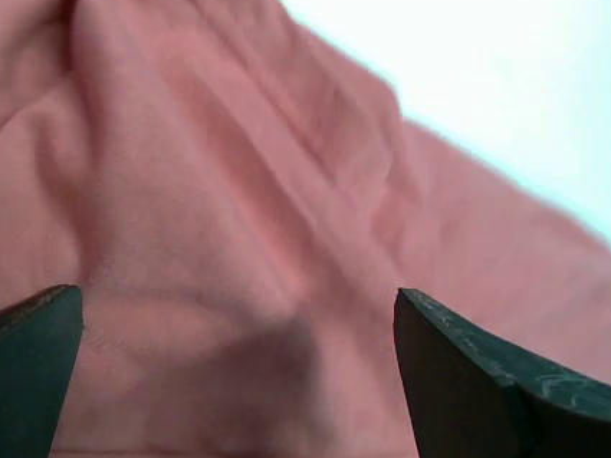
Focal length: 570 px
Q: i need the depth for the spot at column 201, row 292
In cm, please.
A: From the lens, the spot at column 201, row 292 is about 16.7 centimetres away.
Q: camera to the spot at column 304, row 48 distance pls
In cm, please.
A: From the lens, the spot at column 304, row 48 is about 20.8 centimetres away.
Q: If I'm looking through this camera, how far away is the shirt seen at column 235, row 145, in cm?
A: The shirt seen at column 235, row 145 appears at a camera distance of 19.0 centimetres.
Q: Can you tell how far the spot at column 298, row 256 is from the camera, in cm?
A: From the viewpoint of this photo, the spot at column 298, row 256 is 19.9 centimetres away.
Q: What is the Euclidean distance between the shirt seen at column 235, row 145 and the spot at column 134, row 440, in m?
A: The shirt seen at column 235, row 145 and the spot at column 134, row 440 sit about 0.098 metres from each other.
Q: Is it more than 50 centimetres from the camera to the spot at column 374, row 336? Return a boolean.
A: false
